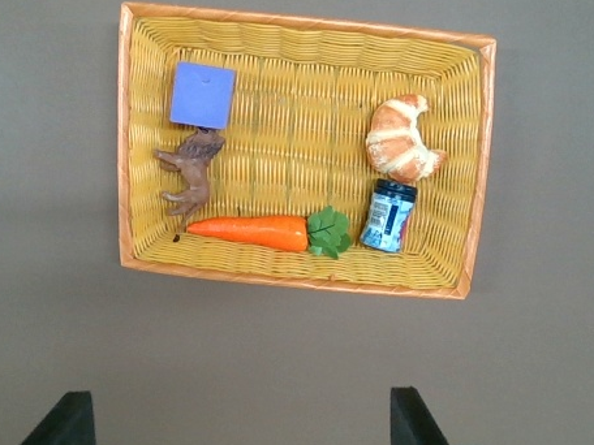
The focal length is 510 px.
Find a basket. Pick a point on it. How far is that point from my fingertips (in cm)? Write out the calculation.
Where the fingertips would meet: pixel (244, 396), depth ≈ 16.4 cm
Basket: pixel (314, 74), depth ≈ 57.9 cm
Forward = object depth - fingertip depth = 57.9 - 16.4 = 41.5 cm
Right of the fingertips ≈ 5.3 cm
Down from the fingertips ≈ -21.8 cm
Total distance = √(forward² + right² + down²) = √(41.5² + 5.3² + (-21.8)²) = 47.2 cm
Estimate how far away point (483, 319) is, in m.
0.628
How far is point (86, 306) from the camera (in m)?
0.628
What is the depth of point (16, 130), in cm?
59.6
